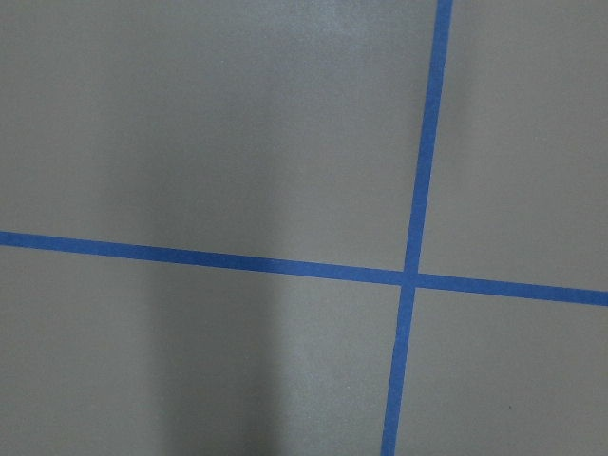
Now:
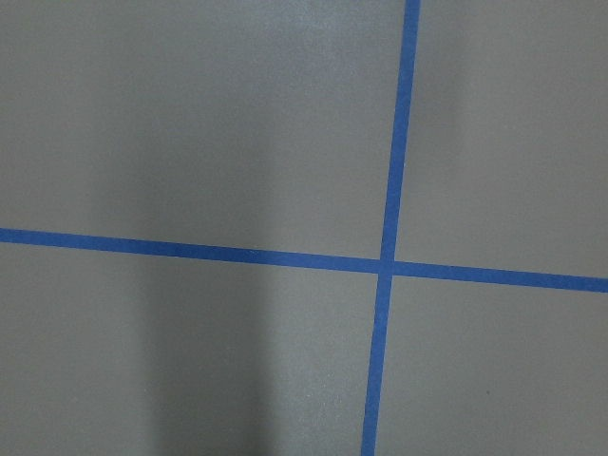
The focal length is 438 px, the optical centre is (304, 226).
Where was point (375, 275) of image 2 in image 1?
[398, 288]
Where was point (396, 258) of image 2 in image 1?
[420, 271]
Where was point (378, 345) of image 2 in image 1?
[399, 358]
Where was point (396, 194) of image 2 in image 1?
[422, 205]
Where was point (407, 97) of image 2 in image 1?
[435, 106]
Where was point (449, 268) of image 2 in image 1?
[474, 281]
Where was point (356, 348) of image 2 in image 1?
[377, 360]
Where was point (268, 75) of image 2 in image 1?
[293, 82]
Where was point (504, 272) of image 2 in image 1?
[530, 286]
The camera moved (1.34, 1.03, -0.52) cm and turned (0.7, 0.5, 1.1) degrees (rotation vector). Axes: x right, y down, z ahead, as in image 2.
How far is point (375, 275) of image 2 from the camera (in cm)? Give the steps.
In image 1: (398, 288)
Lens distortion: small
With the camera's turn undone = (398, 288) rotated by (-0.7, -0.5, -1.1) degrees = (395, 292)
Disparity in x = 395 - 375 = 20 px
Pixels from centre = 395 - 304 = 91 px
Depth = (focal length * move right - pixels from centre * move ahead) / disparity = (438 * 1.34 - 91 * (-0.52)) / 20 = (586.92 - (-47.32)) / 20 = 634.24 / 20 = 31.7 cm
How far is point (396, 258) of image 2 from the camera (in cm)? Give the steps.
In image 1: (420, 271)
Lens distortion: small
With the camera's turn undone = (420, 271) rotated by (-0.7, -0.5, -1.1) degrees = (417, 274)
Disparity in x = 417 - 396 = 21 px
Pixels from centre = 417 - 304 = 113 px
Depth = (focal length * move right - pixels from centre * move ahead) / disparity = (438 * 1.34 - 113 * (-0.52)) / 21 = (586.92 - (-58.76)) / 21 = 645.68 / 21 = 30.7 cm
